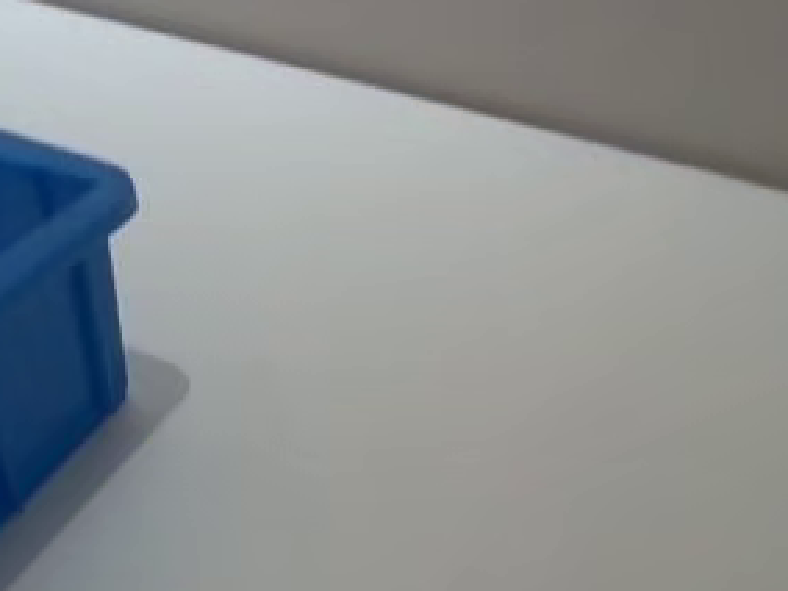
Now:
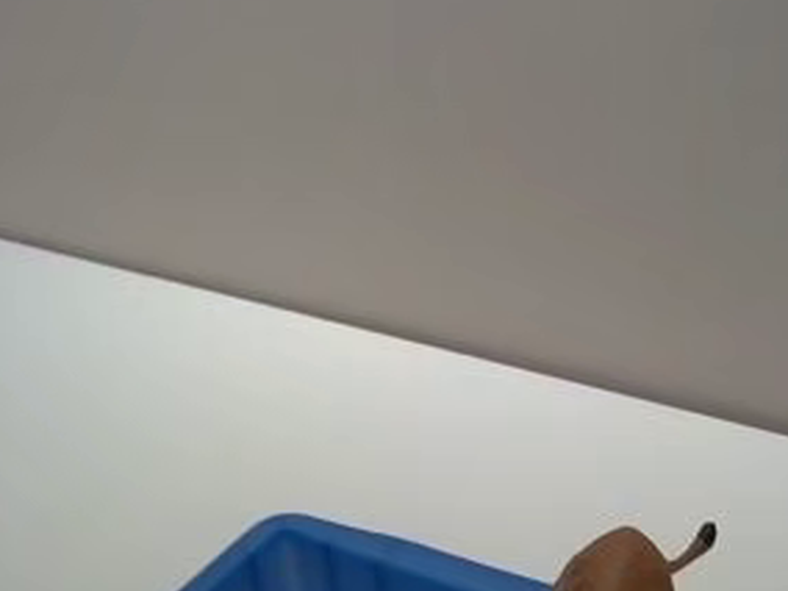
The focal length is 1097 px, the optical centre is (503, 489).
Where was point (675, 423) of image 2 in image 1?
[224, 59]
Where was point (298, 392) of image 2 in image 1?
out of view
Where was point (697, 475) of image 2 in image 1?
[235, 104]
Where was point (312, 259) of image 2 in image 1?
out of view
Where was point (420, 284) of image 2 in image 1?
out of view
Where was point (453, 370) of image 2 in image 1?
out of view
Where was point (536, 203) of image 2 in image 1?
out of view
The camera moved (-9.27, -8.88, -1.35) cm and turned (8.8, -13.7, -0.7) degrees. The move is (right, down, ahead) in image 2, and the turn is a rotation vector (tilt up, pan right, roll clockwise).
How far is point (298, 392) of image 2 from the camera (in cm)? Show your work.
Match in image 1: out of view, so can't triangulate
Estimated depth: about 62.9 cm
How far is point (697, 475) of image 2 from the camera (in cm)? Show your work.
Match in image 1: (235, 104)
Lens distortion: small
Corrected for the turn = (235, 104) rotated by (-8.8, 13.7, 0.7) degrees = (511, 292)
Disparity in x = 511 - 697 = -186 px
Pixels from centre = 511 - 503 = 8 px
Depth = (focal length * move right - pixels from centre * move ahead) / disparity = (1097 * (-9.27) - 8 * (-1.35)) / (-186) = (-10169.19 - (-10.8)) / (-186) = -10158.39 / (-186) = 54.6 cm
